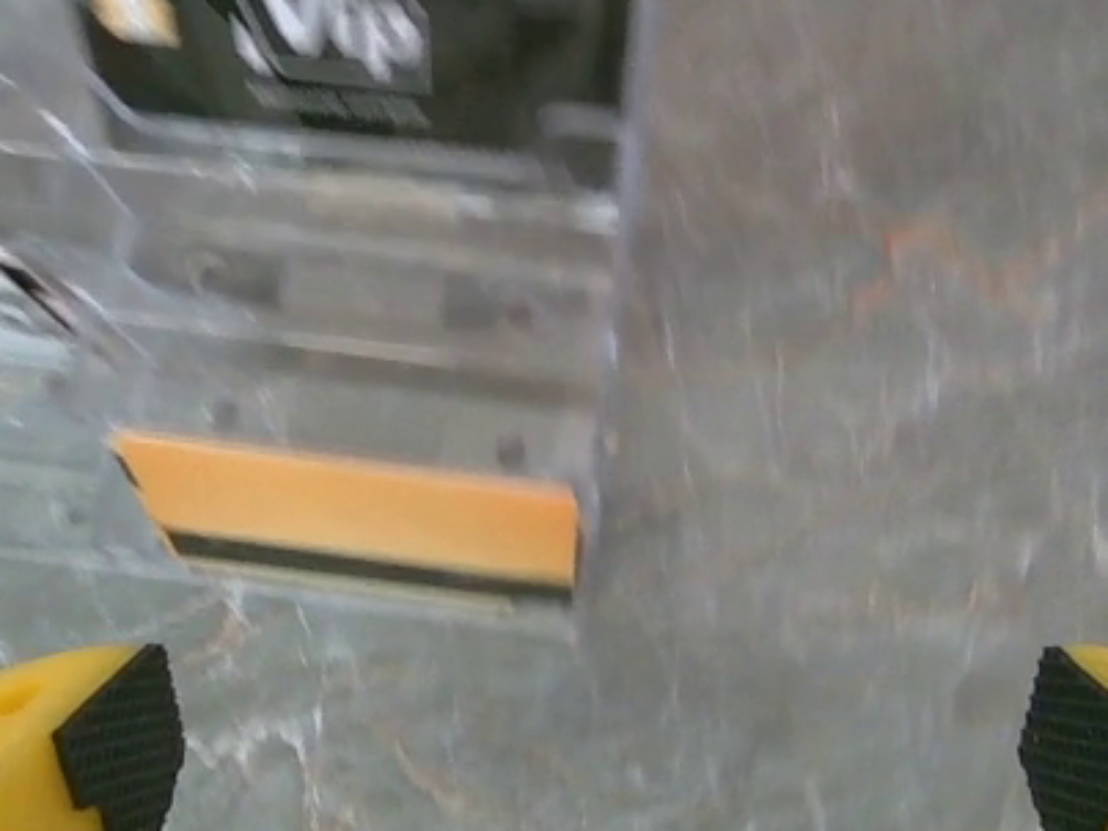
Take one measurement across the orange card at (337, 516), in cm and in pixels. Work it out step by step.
Real size ≈ 8.7 cm
Endpoints: (135, 492), (577, 545)
Apparent size = √((577 - 135)² + (545 - 492)²) = 445 px
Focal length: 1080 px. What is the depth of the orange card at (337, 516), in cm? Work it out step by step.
Distance from the camera = focal length × real size / apparent size = 1080 × 8.7 / 445 = 21.1 cm
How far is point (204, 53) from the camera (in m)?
0.171
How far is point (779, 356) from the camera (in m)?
0.250
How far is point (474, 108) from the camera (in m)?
0.173
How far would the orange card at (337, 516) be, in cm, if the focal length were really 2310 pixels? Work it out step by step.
Distance from the camera = focal length × real size / apparent size = 2310 × 8.7 / 445 = 45.2 cm
